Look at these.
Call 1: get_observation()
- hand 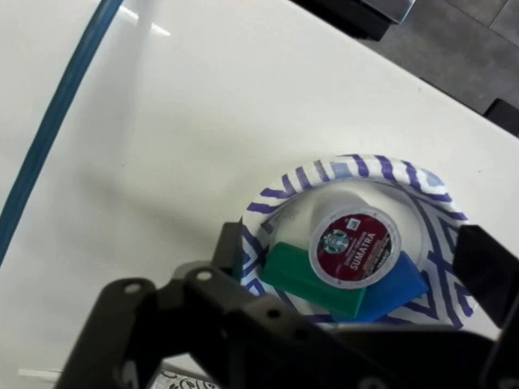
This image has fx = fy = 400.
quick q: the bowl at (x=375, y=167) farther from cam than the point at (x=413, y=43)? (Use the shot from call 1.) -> no
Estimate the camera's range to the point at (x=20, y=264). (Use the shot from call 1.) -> It's 29.0 cm away.
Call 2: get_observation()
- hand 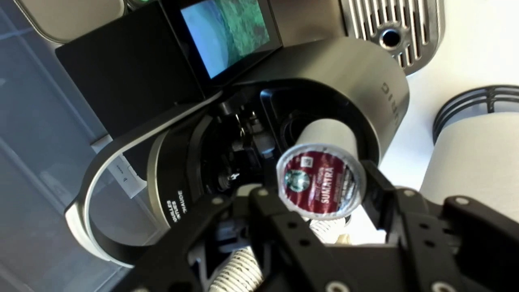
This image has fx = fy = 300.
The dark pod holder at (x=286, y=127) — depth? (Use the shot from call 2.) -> The depth is 25.6 cm.
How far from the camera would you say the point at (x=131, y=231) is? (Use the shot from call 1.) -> It's 27.3 cm away.
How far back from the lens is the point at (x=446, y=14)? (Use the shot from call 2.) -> Looks like 39.0 cm.
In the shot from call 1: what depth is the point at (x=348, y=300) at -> Close to 23.6 cm.
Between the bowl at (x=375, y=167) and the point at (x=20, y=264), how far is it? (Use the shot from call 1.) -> Best guess: 25.5 cm.
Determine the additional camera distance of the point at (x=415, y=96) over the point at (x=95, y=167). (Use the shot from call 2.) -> 25.5 cm.
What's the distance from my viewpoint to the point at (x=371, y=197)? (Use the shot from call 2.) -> About 14.4 cm from the camera.
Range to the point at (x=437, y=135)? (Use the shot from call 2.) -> That's 47.8 cm.
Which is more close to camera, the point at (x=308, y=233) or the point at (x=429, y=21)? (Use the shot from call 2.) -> It looks like the point at (x=308, y=233) is nearer.
